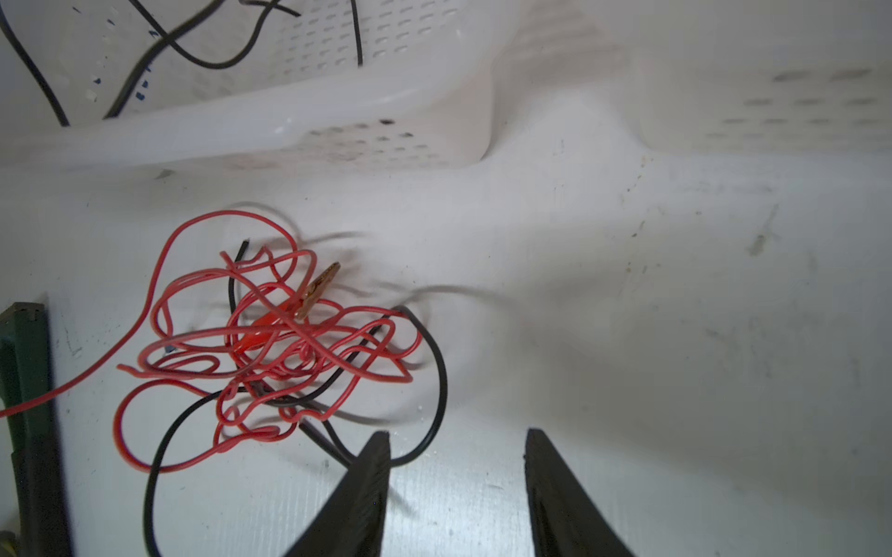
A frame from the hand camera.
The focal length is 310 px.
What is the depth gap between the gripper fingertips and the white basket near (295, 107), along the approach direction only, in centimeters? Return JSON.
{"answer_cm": 3.0}

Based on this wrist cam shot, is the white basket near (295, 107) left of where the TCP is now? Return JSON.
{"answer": true}

